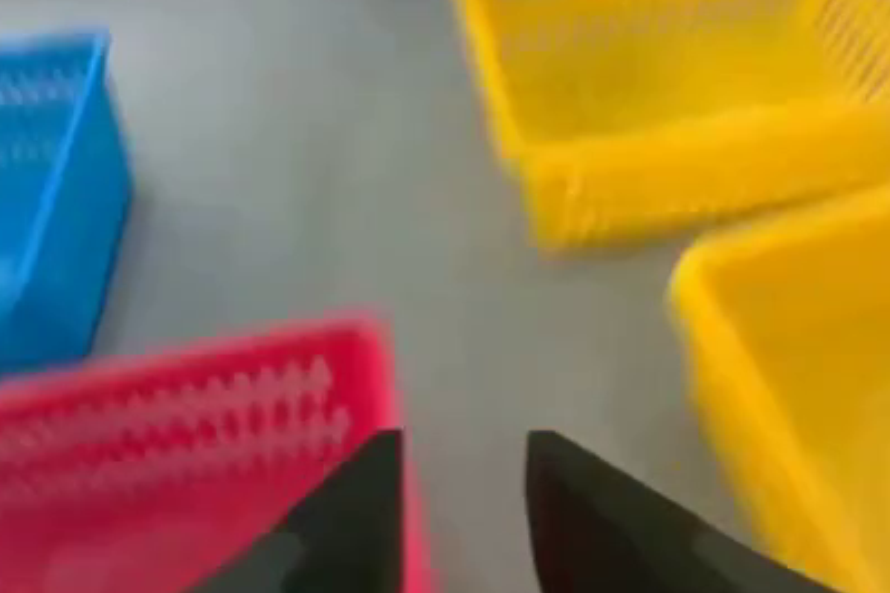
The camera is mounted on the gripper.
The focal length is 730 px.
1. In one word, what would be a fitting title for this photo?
Baskets
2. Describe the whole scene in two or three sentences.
Several plastic baskets sit on a plain grey surface: a blue one at the upper left, a red or pink one at the lower left, and two yellow ones on the right. The dark jaws of a gripper reach in from the bottom edge. No objects can be seen inside the visible parts of the baskets.
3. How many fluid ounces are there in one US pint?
16 fluid ounces
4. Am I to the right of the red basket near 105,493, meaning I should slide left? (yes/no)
Yes
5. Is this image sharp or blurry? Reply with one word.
Blurry
